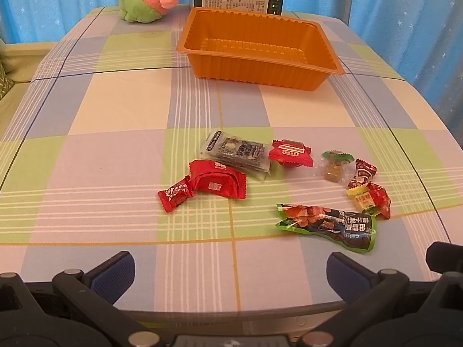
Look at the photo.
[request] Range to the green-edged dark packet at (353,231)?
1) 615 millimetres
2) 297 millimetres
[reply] 2
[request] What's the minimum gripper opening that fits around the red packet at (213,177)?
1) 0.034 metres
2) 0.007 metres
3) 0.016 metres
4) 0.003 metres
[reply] 1
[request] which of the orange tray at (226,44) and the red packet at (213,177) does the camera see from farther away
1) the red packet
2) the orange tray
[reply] 2
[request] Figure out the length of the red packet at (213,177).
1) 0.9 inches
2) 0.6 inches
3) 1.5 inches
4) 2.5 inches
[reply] 4
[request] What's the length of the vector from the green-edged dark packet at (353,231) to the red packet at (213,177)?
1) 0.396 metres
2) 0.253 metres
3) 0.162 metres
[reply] 3
